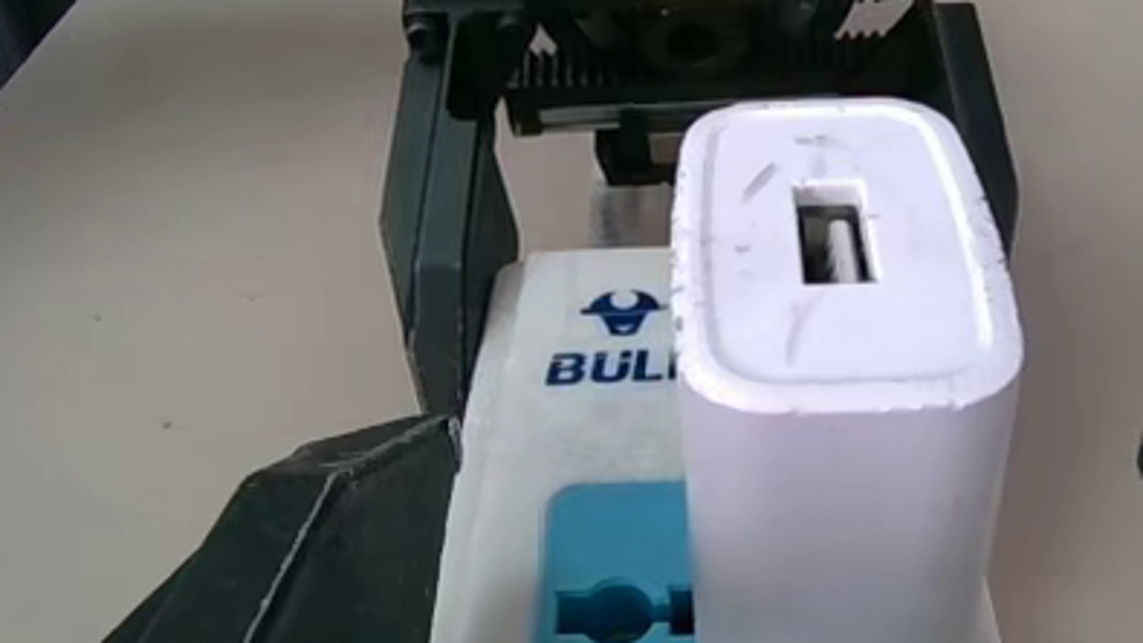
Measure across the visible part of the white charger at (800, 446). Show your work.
Physical span ≈ 2.6 cm
Endpoints: (684, 446), (1008, 446)
Span in pixels = 1008 − 684 = 324 px
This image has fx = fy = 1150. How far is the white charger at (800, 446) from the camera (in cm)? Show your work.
Depth = focal length × physical span ÷ span in pixels = 1150 × 2.6 ÷ 324 = 9.2 cm
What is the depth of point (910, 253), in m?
0.098
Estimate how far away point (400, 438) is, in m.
0.090
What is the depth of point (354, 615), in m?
0.075
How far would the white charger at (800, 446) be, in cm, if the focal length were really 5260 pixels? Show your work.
Depth = focal length × physical span ÷ span in pixels = 5260 × 2.6 ÷ 324 = 42.2 cm
